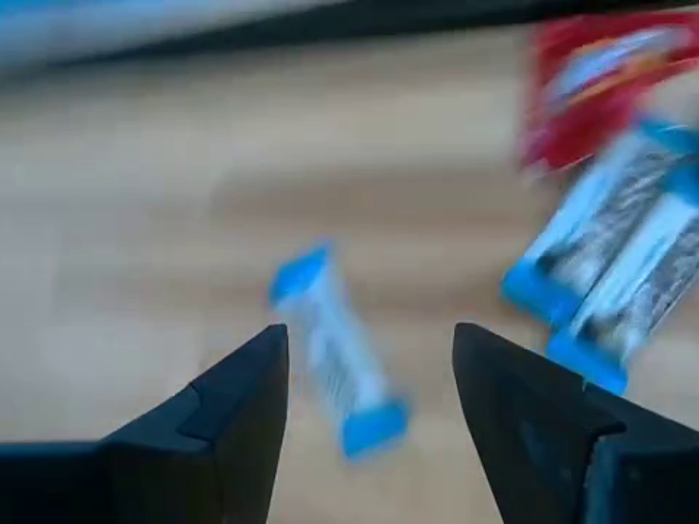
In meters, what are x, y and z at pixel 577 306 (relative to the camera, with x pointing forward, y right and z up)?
(0.203, 0.097, -0.019)

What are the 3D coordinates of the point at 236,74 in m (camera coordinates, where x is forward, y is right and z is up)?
(0.269, -0.065, 0.108)

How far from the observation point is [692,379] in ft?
0.643

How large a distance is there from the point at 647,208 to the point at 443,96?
0.340 feet

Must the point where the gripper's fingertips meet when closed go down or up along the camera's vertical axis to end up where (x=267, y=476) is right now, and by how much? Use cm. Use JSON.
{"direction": "down", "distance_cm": 1.9}

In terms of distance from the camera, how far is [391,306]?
0.769ft

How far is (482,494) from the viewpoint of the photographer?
21.6 cm

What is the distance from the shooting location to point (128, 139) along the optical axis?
0.289 metres

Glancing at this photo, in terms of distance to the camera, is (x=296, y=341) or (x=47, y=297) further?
(x=47, y=297)

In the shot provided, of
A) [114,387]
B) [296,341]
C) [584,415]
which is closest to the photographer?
[584,415]

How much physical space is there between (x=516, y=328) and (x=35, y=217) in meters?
0.306

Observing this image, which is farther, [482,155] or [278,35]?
[278,35]

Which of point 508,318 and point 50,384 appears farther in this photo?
point 50,384

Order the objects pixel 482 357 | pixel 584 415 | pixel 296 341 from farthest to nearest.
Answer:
pixel 296 341
pixel 482 357
pixel 584 415

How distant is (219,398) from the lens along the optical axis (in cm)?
6.9

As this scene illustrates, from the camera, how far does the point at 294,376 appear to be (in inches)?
9.69

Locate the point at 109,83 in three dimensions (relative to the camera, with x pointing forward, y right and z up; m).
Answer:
(0.296, -0.153, 0.114)

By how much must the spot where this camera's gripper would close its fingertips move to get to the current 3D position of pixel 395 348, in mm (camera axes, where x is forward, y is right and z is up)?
(123, 15, -24)

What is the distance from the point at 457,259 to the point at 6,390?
303 millimetres

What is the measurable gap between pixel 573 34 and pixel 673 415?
169 mm

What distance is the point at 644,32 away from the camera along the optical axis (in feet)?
0.631

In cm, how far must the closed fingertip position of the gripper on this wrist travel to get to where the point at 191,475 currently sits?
6.4

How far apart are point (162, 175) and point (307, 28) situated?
11.9 centimetres

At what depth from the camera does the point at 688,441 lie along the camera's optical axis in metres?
0.058

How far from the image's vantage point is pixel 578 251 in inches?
7.98

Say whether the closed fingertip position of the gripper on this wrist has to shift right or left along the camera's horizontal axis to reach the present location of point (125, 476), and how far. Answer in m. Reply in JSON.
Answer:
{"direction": "left", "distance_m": 0.025}

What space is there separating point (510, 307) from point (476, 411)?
135 mm
